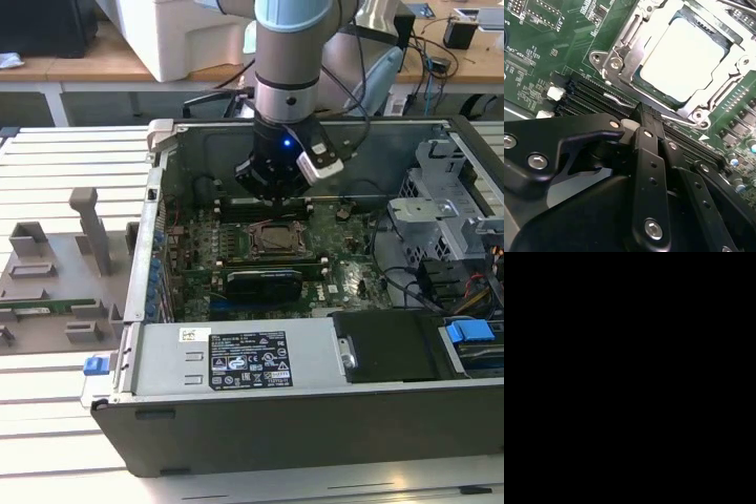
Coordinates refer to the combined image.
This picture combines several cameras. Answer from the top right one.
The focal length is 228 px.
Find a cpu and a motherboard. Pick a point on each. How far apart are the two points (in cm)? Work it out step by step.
Cpu: pixel (679, 59), depth ≈ 14.4 cm
Motherboard: pixel (539, 45), depth ≈ 14.8 cm
Offset across the image ≈ 9.1 cm
Depth offset = 14.8 - 14.4 = 0.4 cm
Total distance = sqrt(offset across the image^2 + depth offset^2) = sqrt(9.1^2 + 0.4^2) = 9.1 cm
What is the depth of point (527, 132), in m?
0.082
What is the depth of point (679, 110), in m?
0.164
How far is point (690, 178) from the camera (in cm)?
9.9
